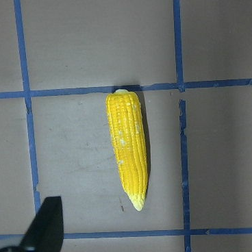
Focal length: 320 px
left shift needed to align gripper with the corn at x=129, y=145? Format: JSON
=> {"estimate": true}
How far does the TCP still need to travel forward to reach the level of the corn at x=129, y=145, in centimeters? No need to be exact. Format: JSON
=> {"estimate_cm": 29}
